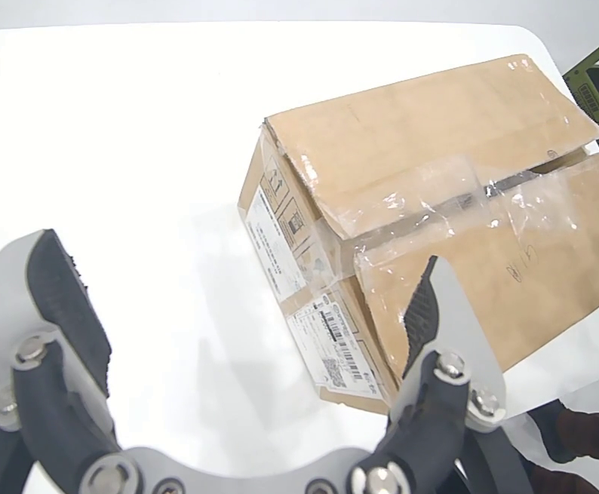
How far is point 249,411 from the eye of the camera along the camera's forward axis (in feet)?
1.156

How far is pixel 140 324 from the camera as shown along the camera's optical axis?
34.5 cm

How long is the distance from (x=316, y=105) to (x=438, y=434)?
0.266m

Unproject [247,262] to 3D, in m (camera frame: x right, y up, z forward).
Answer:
(-0.058, -0.017, 0.401)

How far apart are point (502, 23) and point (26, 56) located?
2.186 metres

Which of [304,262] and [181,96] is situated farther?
[181,96]

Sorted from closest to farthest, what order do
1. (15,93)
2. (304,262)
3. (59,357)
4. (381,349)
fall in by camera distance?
(59,357)
(381,349)
(304,262)
(15,93)

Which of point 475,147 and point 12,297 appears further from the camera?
point 475,147

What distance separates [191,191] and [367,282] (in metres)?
0.251

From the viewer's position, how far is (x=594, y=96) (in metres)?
1.003

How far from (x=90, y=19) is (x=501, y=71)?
4.438 ft

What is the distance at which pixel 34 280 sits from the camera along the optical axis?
7.6 centimetres

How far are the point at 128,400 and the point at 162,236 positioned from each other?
0.170 m

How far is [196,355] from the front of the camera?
352 millimetres

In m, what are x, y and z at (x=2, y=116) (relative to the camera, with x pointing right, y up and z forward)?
(-0.344, 0.153, 0.362)

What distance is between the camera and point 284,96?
492 mm

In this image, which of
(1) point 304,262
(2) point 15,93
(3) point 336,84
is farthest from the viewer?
(3) point 336,84

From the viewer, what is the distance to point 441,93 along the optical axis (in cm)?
33.6

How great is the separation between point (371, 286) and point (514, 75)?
0.939ft

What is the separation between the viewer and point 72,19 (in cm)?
110.8

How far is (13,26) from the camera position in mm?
1030

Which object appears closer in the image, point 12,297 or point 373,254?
point 12,297

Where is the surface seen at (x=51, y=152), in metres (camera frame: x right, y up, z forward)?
(-0.282, 0.108, 0.368)
